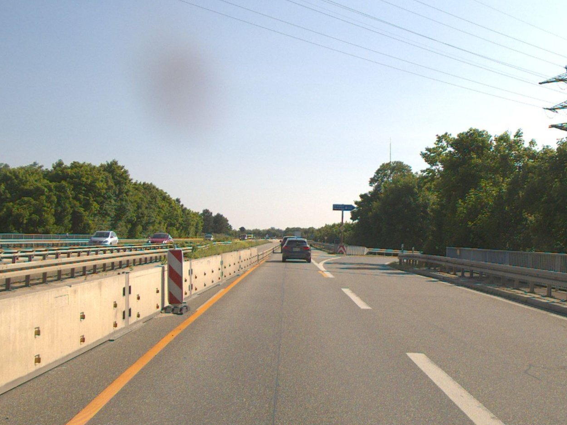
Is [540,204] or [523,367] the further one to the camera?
[540,204]

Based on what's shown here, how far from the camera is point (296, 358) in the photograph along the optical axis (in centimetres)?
917

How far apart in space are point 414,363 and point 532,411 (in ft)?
8.48

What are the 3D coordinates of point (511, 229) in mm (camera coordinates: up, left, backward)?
(-855, -11887, -37929)

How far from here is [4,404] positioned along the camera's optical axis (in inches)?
262

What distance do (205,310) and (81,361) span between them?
19.4 ft

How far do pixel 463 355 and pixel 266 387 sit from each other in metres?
3.25

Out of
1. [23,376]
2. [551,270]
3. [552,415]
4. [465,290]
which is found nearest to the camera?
[552,415]

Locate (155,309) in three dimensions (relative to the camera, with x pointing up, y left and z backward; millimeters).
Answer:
(-1692, 2340, -13537)

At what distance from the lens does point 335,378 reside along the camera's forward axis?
7.77 meters

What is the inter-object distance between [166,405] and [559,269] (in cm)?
1619

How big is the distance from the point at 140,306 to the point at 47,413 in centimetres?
591

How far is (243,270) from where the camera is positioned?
99.5ft

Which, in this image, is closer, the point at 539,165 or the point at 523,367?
the point at 523,367

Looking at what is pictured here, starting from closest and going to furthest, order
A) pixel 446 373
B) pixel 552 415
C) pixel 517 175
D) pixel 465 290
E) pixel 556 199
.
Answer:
pixel 552 415
pixel 446 373
pixel 465 290
pixel 556 199
pixel 517 175

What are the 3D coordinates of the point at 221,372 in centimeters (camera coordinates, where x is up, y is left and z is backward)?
(-170, 69, -817)

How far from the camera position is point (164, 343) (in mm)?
10359

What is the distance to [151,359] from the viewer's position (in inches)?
354

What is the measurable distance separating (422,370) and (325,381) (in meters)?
1.35

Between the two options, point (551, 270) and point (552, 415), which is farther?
point (551, 270)

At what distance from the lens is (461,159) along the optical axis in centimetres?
4195

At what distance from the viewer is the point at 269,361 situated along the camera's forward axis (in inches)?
350

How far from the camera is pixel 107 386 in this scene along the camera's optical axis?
7.48 metres
